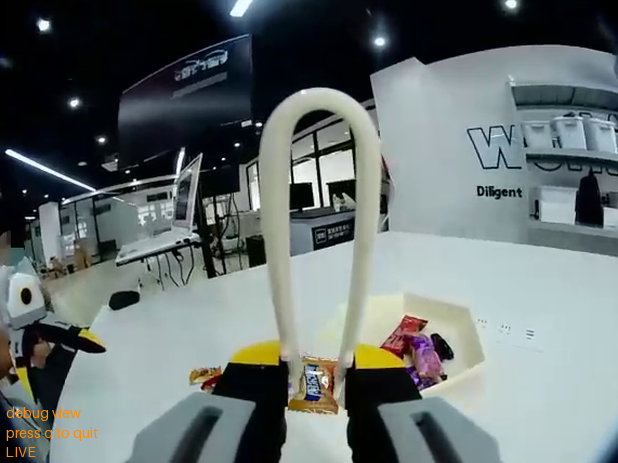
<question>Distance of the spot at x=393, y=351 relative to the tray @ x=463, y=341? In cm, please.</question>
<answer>9.4cm</answer>
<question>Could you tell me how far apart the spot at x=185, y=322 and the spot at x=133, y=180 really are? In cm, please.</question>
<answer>560.9cm</answer>
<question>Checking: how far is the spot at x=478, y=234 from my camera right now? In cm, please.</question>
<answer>192.1cm</answer>
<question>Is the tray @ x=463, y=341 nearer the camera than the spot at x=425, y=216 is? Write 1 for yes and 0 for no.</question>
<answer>1</answer>
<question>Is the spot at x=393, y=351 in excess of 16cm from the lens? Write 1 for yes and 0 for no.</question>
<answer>1</answer>
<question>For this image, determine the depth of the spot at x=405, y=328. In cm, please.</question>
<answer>25.0cm</answer>
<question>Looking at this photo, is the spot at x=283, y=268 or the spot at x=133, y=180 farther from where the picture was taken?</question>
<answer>the spot at x=133, y=180</answer>
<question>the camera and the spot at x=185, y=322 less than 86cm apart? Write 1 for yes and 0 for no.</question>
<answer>1</answer>
